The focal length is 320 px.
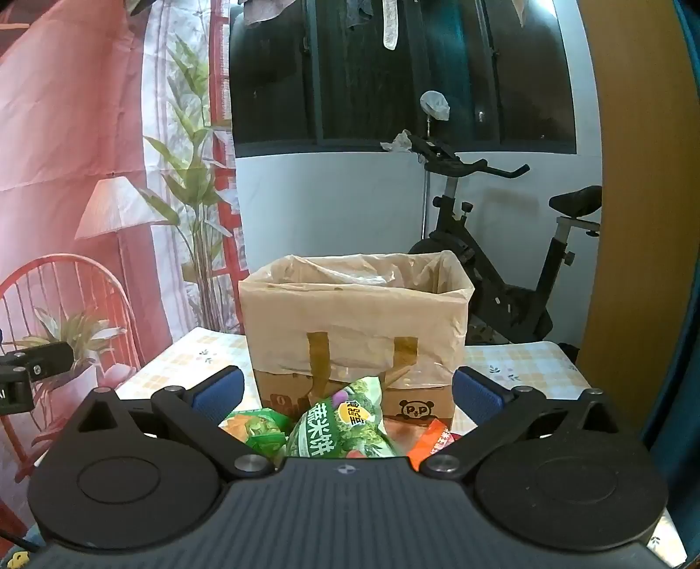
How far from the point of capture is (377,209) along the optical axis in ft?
5.41

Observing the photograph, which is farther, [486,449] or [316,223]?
[316,223]

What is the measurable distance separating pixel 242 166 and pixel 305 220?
0.38 metres

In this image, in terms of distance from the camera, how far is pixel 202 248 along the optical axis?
85.8 centimetres

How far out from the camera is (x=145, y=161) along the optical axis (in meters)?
0.62

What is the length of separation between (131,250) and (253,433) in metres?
0.53

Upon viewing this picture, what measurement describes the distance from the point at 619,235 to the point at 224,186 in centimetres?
109.4

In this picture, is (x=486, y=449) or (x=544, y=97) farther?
(x=544, y=97)

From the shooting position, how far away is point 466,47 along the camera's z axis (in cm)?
146.3

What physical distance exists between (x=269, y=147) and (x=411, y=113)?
95.8 centimetres

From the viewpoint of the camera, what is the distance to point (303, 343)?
41.1cm

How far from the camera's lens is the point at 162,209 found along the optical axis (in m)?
0.70

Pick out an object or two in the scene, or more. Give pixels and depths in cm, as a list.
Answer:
- orange packet (431,442): 28.9 cm
- small green packet (258,429): 35.6 cm
- box (357,333): 38.8 cm
- exercise bike (516,305): 118.5 cm
- large green rice-cracker bag (339,423): 28.5 cm

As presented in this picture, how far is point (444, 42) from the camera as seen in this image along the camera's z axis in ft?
5.09

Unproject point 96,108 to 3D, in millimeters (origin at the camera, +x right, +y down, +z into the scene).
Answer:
(-525, -378, 452)

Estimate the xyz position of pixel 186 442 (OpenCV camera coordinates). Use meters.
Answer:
(-0.037, 0.036, 0.063)

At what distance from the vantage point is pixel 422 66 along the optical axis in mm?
1654

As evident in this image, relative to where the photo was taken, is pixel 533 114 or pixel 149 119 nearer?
pixel 149 119
